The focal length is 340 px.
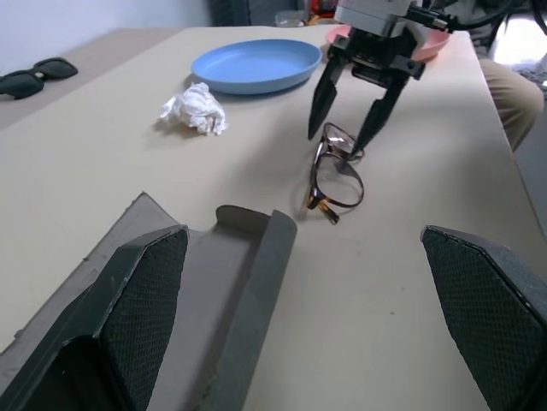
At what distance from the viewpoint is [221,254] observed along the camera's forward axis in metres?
0.234

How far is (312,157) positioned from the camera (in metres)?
0.317

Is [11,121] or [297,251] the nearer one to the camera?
[297,251]

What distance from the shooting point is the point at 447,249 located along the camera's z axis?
89 millimetres

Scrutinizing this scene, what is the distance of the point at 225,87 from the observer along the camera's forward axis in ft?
1.402

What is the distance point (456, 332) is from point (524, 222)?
204 mm

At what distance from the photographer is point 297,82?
44.2cm

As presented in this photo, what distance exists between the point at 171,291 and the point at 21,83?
0.608 m

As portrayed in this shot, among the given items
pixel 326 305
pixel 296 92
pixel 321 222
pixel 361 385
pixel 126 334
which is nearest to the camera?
pixel 126 334

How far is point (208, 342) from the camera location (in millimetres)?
185

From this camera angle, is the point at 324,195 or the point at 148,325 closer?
the point at 148,325

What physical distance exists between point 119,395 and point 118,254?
2.8cm

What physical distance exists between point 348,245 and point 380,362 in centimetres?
8.2

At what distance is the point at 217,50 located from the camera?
1.771 feet

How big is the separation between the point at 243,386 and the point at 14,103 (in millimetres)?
568

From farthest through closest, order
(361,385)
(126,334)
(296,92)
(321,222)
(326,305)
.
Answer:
(296,92) → (321,222) → (326,305) → (361,385) → (126,334)

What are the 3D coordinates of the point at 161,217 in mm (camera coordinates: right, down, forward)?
(-83, 6, 245)

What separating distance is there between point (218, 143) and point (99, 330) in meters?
0.312

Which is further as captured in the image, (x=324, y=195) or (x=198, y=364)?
(x=324, y=195)

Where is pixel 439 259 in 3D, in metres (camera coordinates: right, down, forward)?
(0.046, 0.014, 0.093)

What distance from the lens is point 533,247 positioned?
21.9cm

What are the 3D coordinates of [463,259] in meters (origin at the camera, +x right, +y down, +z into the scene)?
(0.046, 0.012, 0.081)

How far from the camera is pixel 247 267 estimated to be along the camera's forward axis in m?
0.224
